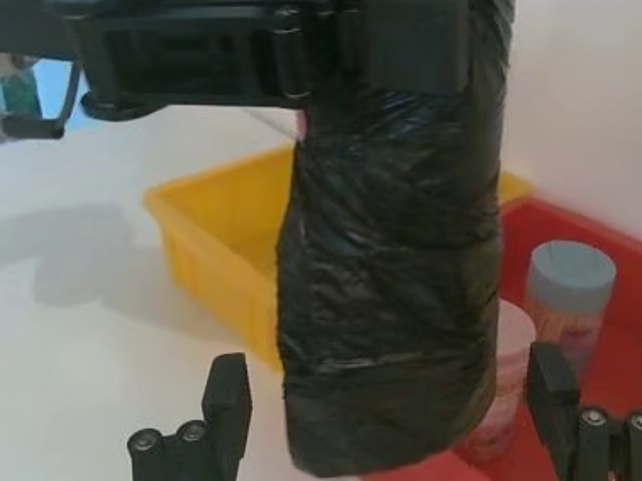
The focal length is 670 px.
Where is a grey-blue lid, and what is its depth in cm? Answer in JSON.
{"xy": [571, 273], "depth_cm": 38.4}
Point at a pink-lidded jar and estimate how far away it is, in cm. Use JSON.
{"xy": [515, 344], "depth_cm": 32.9}
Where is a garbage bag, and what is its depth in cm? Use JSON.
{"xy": [390, 236], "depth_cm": 14.8}
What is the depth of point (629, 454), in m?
0.141
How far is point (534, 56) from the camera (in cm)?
47.8
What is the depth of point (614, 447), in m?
0.145
